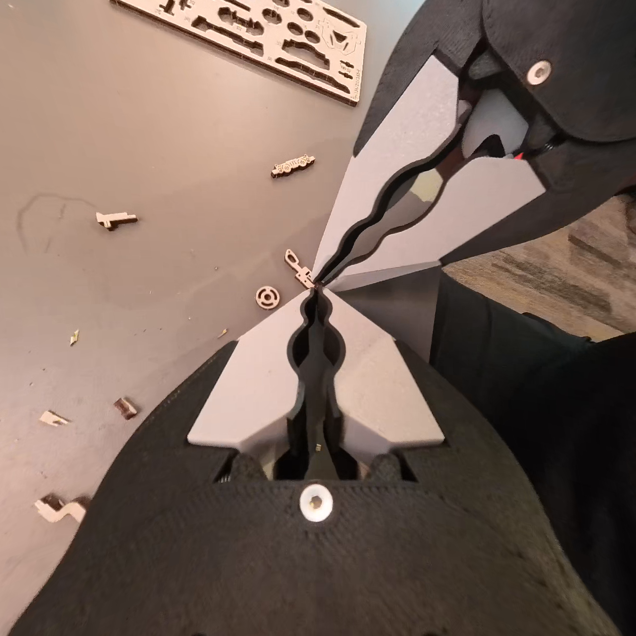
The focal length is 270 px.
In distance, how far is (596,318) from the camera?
1.318 meters

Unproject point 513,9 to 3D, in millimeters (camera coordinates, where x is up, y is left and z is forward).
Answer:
(93, -59, 80)

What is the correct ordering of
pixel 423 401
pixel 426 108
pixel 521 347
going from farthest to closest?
1. pixel 521 347
2. pixel 426 108
3. pixel 423 401

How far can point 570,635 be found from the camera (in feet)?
0.118

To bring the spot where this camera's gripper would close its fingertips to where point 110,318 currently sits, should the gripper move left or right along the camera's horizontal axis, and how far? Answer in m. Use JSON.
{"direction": "left", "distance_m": 0.098}

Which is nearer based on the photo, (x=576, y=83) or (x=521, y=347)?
(x=576, y=83)

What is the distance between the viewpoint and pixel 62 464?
109 millimetres

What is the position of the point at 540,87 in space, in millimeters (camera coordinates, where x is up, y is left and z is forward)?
(72, -69, 83)

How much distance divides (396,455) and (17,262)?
6.83 inches

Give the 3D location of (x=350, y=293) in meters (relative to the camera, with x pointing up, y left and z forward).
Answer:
(0.015, -0.021, 0.167)

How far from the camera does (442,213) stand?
0.108 m

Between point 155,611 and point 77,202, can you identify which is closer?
point 155,611

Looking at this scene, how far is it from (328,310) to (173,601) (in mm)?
93

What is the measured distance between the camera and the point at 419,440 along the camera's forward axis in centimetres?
6.4

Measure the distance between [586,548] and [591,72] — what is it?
0.212 meters

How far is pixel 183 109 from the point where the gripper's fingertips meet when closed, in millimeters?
138

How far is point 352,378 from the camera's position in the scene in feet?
0.263

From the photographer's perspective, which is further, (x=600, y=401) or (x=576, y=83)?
(x=600, y=401)

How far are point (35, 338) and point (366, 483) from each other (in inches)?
5.85

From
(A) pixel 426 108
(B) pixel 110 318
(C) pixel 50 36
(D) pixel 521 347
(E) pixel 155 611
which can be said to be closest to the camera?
(E) pixel 155 611

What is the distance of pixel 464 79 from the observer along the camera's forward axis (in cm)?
10.0

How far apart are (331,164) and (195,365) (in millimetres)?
157

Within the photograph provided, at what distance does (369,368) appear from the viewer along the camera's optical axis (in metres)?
0.084

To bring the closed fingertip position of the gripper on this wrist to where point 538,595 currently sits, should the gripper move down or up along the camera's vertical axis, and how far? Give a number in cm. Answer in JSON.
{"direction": "down", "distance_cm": 5.6}

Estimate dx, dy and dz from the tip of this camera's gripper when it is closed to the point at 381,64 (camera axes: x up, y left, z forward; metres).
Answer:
(0.197, -0.053, 0.072)

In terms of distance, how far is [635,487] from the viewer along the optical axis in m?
0.133

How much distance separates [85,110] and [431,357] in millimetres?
259
